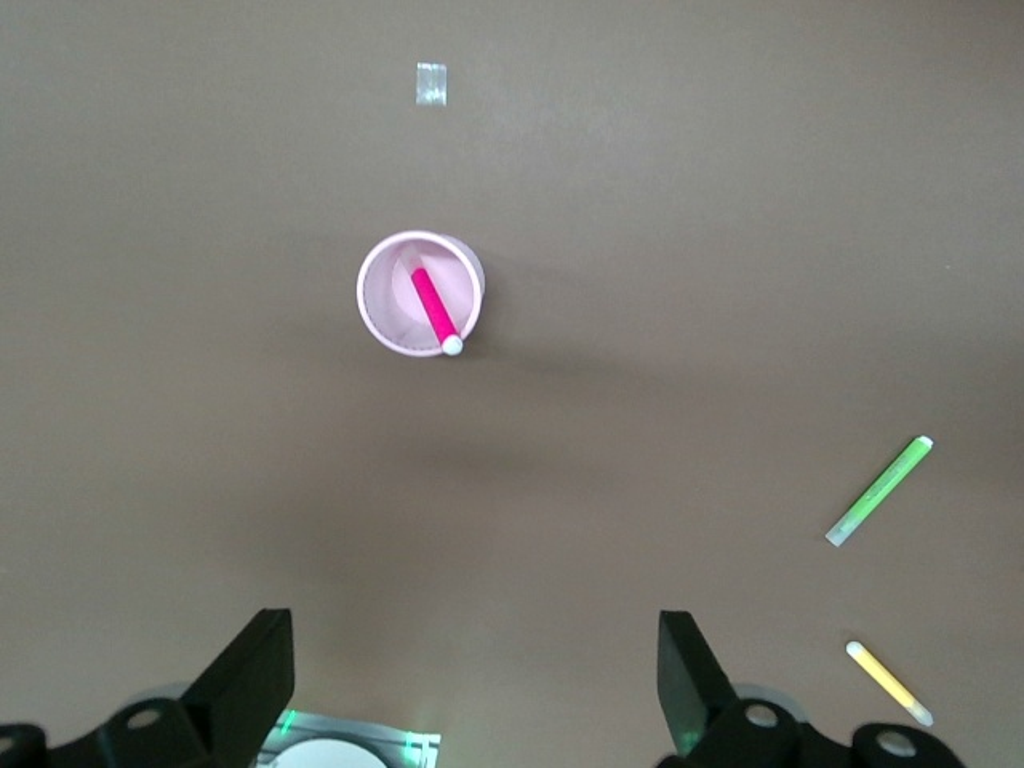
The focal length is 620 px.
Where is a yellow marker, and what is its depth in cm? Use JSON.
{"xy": [855, 648], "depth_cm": 63.2}
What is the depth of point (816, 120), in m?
0.502
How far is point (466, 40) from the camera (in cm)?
49.1
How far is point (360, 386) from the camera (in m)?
0.572
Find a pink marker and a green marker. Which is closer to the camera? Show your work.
Pink marker: at (445, 332), depth ~ 45.1 cm
Green marker: at (916, 452), depth ~ 56.6 cm
Comparison: 45.1 < 56.6
Closer to the camera: pink marker
